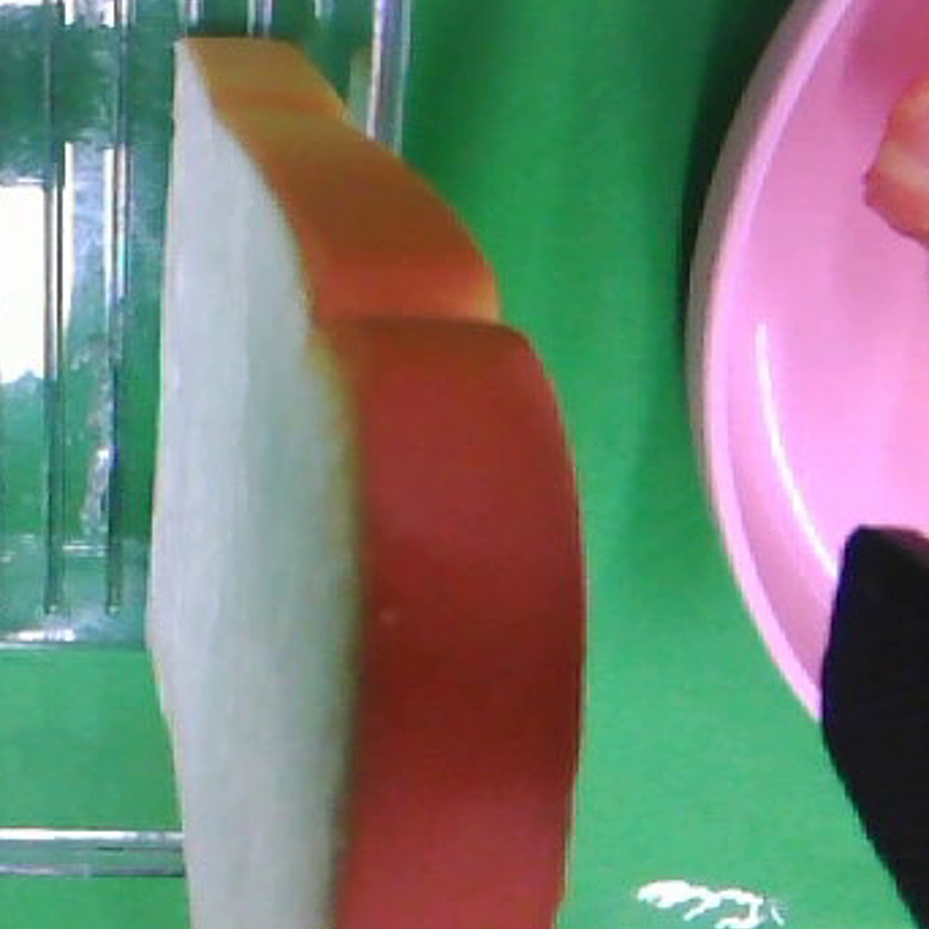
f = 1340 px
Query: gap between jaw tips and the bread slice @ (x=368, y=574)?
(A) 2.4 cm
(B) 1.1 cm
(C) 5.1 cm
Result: (A) 2.4 cm
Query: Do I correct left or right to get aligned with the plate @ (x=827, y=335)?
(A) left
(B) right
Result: (B) right
